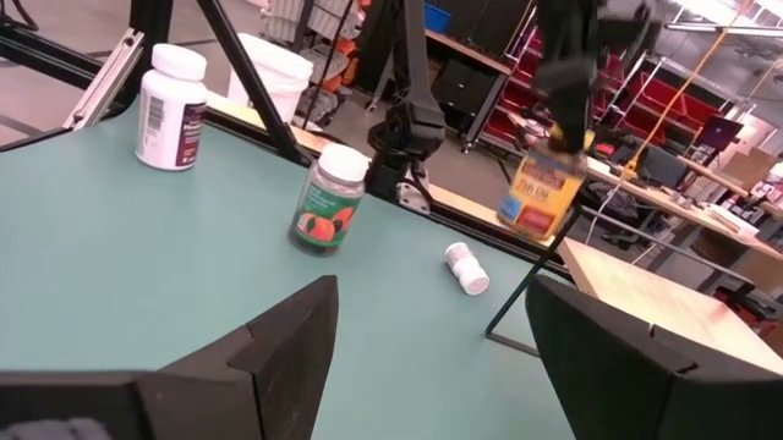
Which side of the image is free of the white cap at x=178, y=61, right or left? Format: JSON
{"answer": "right"}

If the arm reached for the image centre instead of the white cap at x=178, y=61, which way would it be off from the white cap at x=178, y=61, right or left? Format: JSON
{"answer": "right"}

Is it false that the white cap at x=178, y=61 is bigger than the white bottle at x=173, y=109 in real life? Format: JSON
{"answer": "yes"}

